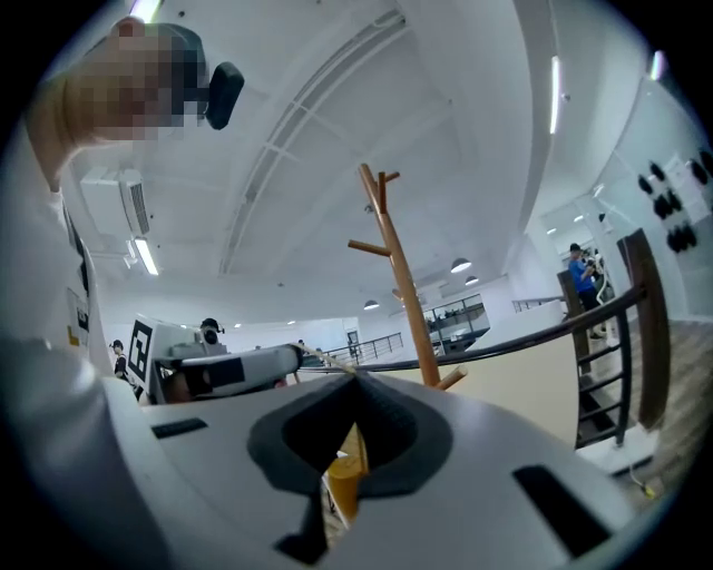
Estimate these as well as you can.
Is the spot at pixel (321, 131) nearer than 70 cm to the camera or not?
no
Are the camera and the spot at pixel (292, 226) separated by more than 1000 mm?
yes
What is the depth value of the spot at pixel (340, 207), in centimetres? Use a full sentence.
From where the picture was taken, the spot at pixel (340, 207) is about 297.6 cm away.
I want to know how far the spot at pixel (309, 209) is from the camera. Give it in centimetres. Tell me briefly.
The depth of the spot at pixel (309, 209) is 284.8 cm.
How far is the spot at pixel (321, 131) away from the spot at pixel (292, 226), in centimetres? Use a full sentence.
The segment joining the spot at pixel (321, 131) and the spot at pixel (292, 226) has a length of 183.8 cm.
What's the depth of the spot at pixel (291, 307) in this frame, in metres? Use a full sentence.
In this image, the depth of the spot at pixel (291, 307) is roughly 4.725 m.
